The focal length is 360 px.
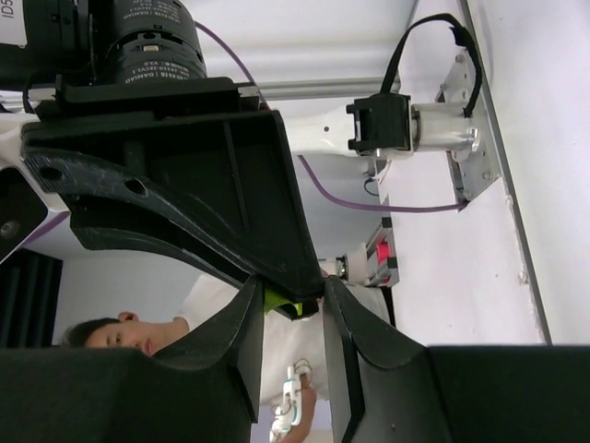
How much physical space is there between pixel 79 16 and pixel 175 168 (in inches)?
4.37

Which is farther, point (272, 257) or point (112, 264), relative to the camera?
point (112, 264)

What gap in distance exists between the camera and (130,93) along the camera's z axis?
0.146 meters

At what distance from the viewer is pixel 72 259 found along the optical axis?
256.6 centimetres

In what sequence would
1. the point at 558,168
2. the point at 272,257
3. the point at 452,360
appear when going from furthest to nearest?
the point at 558,168 > the point at 272,257 > the point at 452,360

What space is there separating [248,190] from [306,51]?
2.552ft

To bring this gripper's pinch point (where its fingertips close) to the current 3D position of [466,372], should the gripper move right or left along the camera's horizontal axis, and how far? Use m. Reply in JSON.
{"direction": "right", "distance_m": 0.018}

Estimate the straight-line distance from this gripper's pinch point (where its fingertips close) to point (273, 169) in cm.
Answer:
4.8

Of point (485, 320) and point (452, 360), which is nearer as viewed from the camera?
point (452, 360)

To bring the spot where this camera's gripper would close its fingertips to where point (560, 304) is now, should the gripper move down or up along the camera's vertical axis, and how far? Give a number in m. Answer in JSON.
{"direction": "down", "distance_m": 0.054}

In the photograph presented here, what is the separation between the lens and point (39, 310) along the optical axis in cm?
233.5

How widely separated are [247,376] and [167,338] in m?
0.916

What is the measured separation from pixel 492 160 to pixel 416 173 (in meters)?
0.290

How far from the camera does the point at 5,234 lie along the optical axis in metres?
0.174

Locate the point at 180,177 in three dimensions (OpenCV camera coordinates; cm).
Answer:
(-5.0, -2.0, 14.9)

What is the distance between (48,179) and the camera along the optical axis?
0.142m

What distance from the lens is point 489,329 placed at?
0.476 meters

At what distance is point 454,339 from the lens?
58.8 cm

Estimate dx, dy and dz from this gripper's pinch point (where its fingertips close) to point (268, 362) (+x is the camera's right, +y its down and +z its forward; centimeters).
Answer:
(-8.7, 34.9, 83.7)

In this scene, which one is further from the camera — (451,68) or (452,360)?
(451,68)

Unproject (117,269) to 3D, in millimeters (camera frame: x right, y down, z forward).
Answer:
(-1291, 307, 2526)

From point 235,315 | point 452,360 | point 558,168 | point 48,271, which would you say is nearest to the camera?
point 452,360

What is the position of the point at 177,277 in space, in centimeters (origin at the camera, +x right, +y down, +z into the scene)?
(-84.9, 35.0, 247.4)

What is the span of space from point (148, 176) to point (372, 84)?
855mm

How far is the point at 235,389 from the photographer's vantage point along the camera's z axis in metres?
0.069

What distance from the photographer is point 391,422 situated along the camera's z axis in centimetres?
5.3

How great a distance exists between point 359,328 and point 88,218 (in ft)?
0.463
